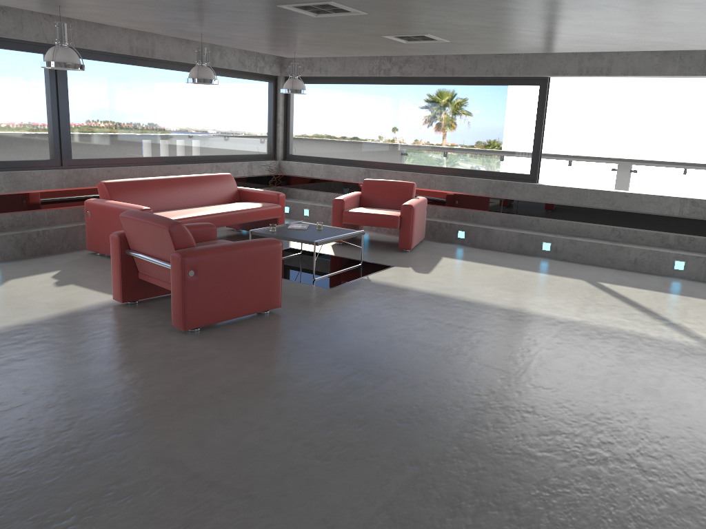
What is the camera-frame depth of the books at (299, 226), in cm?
752.7
